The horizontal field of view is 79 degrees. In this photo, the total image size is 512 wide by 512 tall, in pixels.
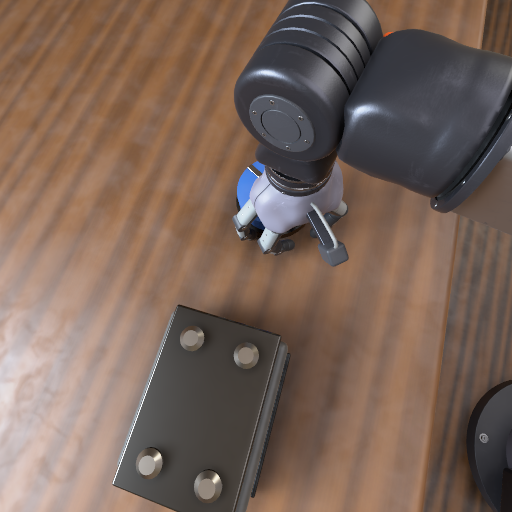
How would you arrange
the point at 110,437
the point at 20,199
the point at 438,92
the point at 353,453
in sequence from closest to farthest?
the point at 438,92, the point at 353,453, the point at 110,437, the point at 20,199

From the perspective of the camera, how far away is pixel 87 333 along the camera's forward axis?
0.414m

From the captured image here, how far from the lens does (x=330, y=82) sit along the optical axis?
0.152 meters

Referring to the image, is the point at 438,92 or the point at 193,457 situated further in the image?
the point at 193,457

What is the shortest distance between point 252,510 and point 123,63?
0.705 m

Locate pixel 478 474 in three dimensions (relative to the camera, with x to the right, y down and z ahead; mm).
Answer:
(679, 667, 940)

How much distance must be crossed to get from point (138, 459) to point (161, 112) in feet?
1.607

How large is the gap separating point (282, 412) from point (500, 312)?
1130mm

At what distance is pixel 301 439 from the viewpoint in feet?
1.173

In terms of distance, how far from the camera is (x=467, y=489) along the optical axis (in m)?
0.965

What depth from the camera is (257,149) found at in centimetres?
23.1

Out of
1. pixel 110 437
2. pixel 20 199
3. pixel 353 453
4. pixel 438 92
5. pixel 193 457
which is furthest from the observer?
pixel 20 199

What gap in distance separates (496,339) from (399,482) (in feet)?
3.342

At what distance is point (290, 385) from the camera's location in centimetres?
37.5

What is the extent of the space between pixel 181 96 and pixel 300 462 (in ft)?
1.846

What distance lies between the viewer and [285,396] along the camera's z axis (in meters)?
0.372

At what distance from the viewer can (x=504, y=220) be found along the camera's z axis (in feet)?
0.551

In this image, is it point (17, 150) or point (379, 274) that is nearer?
point (379, 274)

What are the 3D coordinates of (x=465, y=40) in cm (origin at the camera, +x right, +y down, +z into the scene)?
(34.7, -35.7, 51.0)

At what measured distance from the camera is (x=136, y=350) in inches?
15.85

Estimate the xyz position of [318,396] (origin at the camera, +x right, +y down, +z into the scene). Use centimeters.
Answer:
(7.5, 16.9, 36.9)

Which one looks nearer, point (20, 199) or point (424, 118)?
point (424, 118)

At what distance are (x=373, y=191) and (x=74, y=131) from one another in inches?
19.47
